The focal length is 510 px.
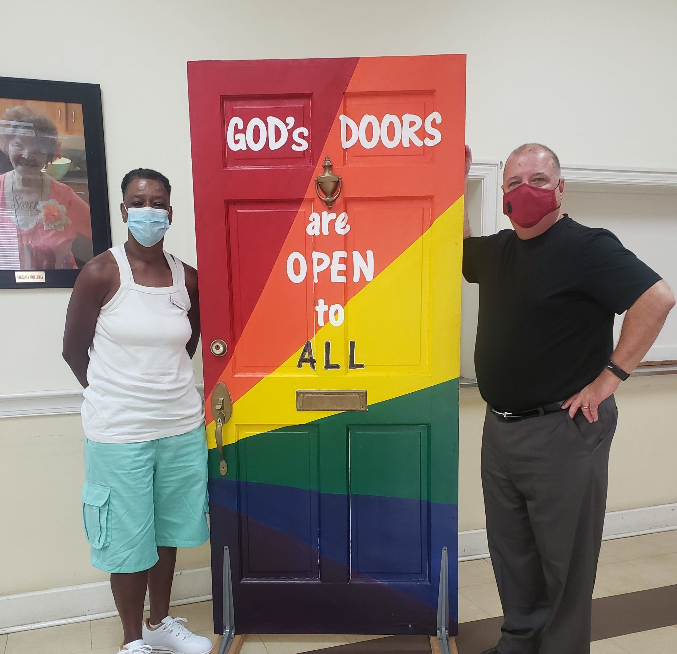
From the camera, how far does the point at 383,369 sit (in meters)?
1.82

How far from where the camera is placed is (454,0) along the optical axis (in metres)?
2.27

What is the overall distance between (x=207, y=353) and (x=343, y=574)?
967mm

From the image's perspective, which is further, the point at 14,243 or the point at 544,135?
the point at 544,135

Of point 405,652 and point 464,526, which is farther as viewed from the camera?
point 464,526

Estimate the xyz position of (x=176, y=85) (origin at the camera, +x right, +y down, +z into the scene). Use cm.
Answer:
(-66, -99, 208)

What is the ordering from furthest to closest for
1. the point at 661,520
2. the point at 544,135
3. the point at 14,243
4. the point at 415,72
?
the point at 661,520 → the point at 544,135 → the point at 14,243 → the point at 415,72

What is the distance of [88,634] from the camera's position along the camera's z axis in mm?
2061

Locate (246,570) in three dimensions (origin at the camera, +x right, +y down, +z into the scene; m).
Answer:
(-0.35, 0.92, 1.90)

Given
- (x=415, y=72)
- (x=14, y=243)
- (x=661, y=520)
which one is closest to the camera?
(x=415, y=72)

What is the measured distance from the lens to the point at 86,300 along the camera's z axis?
1635mm

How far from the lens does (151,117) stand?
6.82ft

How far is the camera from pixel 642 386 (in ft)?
9.15

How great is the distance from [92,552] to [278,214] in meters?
1.32

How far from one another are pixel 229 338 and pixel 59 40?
1.36 meters

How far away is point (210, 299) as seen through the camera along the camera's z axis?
1.77 metres

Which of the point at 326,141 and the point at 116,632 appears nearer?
the point at 326,141

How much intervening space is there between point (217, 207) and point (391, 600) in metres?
1.56

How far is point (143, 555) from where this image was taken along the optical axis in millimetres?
1711

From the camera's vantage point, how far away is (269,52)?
7.01ft

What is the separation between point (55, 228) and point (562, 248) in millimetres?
1896

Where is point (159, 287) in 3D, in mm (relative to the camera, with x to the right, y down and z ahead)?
(-614, -138, 1741)

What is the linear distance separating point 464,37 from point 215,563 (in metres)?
2.47
